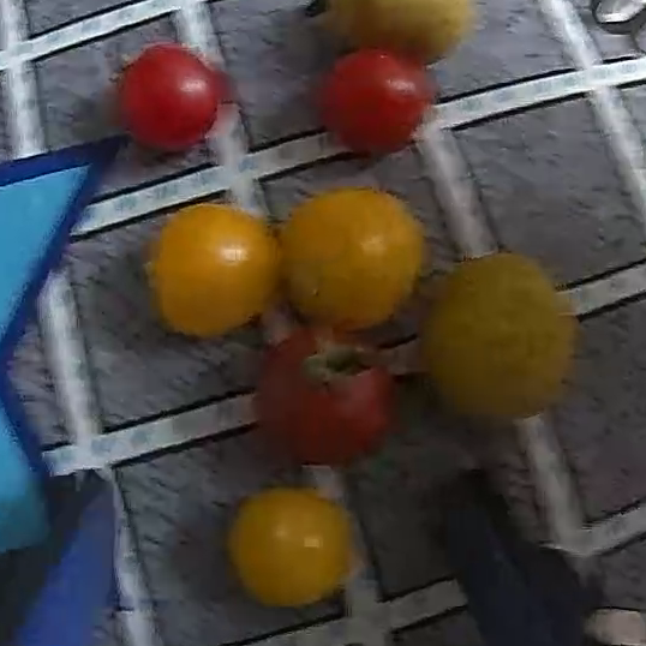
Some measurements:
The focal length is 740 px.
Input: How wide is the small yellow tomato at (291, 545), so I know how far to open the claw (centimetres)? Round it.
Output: Just about 2 cm.
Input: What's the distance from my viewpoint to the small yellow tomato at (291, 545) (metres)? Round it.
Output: 0.11 m, roughly.
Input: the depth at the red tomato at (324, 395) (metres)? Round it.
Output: Maybe 0.11 m.
